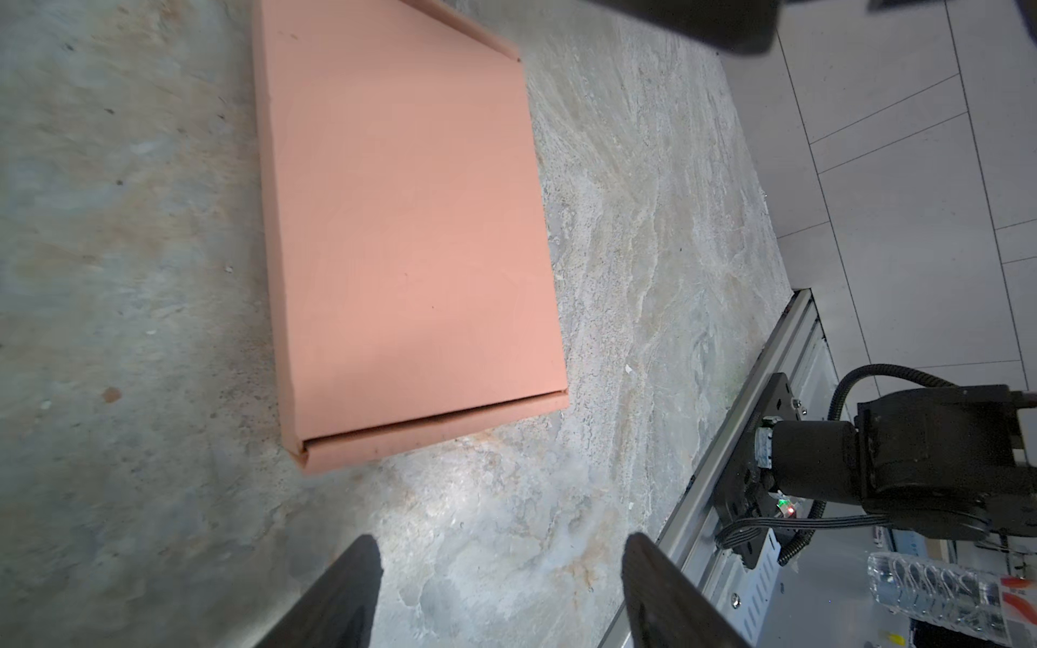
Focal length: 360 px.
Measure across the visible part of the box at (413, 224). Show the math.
Real size ≈ 10.5 cm
Edges: (266, 238), (544, 213)
Size in pixels = √((544 − 266)² + (238 − 213)²) = 279 px
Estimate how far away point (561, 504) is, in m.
0.200
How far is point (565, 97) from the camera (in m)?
0.250
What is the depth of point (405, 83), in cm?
12.8
